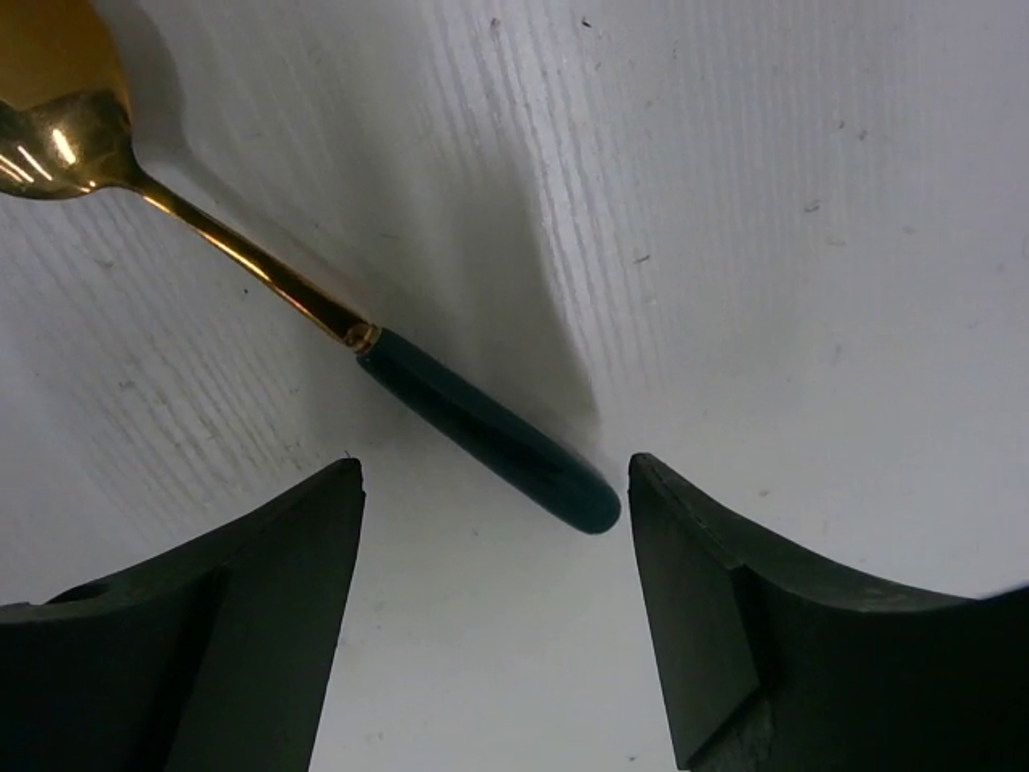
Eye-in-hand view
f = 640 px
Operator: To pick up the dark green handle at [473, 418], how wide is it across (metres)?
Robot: about 0.014 m
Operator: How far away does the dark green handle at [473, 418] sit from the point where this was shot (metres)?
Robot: about 0.153 m
